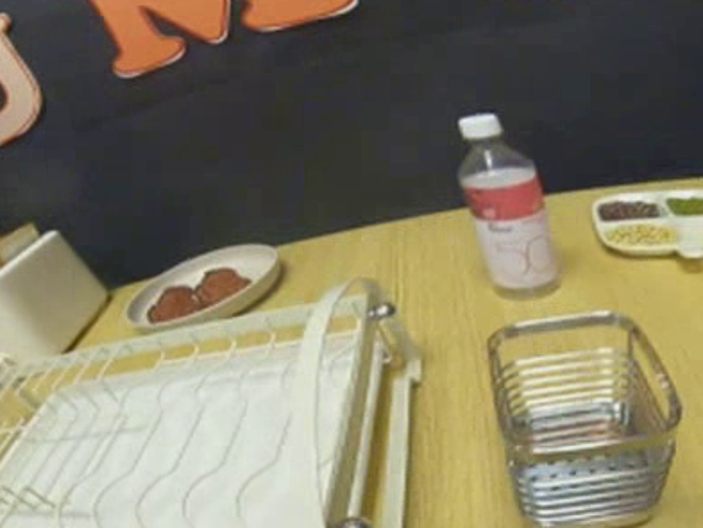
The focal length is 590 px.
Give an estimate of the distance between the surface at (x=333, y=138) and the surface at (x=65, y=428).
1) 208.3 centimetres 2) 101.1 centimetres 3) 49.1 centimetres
3) 49.1 centimetres
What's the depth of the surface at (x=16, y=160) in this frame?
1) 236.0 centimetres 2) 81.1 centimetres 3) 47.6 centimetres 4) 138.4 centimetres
2) 81.1 centimetres
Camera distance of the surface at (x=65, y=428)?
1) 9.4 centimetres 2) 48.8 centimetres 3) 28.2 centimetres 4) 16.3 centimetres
2) 48.8 centimetres
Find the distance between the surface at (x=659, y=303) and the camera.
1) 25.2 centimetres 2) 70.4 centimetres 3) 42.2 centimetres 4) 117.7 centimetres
3) 42.2 centimetres
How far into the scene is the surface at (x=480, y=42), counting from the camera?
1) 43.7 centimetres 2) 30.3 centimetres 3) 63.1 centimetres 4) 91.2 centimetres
3) 63.1 centimetres
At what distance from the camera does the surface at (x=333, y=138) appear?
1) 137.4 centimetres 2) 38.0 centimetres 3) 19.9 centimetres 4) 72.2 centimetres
4) 72.2 centimetres
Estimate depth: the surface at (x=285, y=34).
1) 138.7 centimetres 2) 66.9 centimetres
2) 66.9 centimetres
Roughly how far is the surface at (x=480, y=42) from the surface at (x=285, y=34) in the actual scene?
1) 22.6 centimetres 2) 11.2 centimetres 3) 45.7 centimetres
1) 22.6 centimetres
